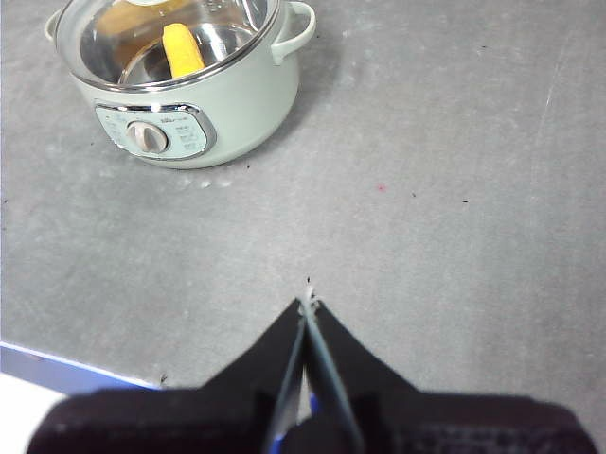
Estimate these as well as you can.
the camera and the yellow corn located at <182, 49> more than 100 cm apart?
no
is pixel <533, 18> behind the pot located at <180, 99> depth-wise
yes
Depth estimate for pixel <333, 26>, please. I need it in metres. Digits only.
0.610
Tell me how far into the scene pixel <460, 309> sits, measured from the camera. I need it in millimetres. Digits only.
394
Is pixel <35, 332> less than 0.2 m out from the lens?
no
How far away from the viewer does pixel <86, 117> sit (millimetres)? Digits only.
573
